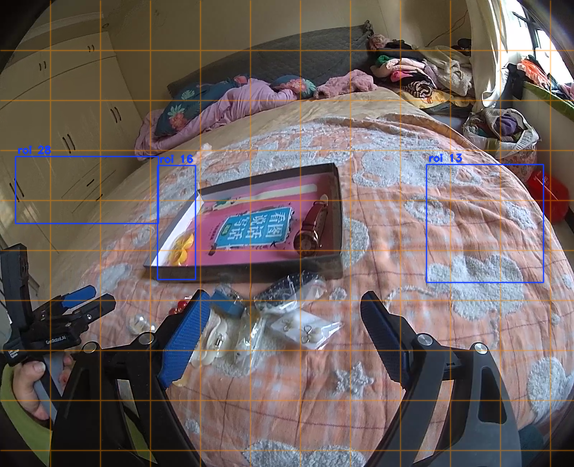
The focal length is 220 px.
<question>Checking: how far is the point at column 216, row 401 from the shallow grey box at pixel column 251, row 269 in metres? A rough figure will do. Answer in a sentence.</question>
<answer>I get 0.16 m.</answer>
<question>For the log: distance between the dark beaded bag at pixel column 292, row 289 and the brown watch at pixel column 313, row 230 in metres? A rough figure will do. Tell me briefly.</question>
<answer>Roughly 0.08 m in a straight line.</answer>
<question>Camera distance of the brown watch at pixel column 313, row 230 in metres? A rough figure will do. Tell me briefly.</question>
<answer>0.26 m.</answer>
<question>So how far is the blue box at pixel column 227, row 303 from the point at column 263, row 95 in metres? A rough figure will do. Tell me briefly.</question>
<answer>Around 1.51 m, point to point.</answer>
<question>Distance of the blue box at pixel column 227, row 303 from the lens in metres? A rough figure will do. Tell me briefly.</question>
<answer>0.22 m from the camera.</answer>
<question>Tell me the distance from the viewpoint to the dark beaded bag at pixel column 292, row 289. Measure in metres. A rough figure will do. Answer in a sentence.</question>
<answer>The dark beaded bag at pixel column 292, row 289 sits about 0.22 m away.</answer>
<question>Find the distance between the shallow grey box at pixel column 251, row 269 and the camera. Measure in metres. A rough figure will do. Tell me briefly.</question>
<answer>About 0.25 m from the camera.</answer>
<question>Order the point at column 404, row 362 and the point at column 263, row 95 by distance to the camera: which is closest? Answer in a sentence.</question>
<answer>The closer one is the point at column 404, row 362.</answer>
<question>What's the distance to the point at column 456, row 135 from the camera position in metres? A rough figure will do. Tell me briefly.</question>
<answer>Depth: 0.41 m.</answer>
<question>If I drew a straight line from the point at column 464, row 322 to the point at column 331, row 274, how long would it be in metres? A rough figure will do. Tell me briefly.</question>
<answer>Looks like 0.16 m.</answer>
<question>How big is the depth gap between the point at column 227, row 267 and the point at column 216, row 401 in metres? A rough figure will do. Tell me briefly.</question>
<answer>About 0.08 m further away.</answer>
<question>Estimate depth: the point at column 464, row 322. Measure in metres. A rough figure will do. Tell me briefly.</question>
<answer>Looks like 0.15 m.</answer>
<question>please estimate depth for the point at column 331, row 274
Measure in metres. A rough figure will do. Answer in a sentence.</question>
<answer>It's roughly 0.24 m from the lens.</answer>
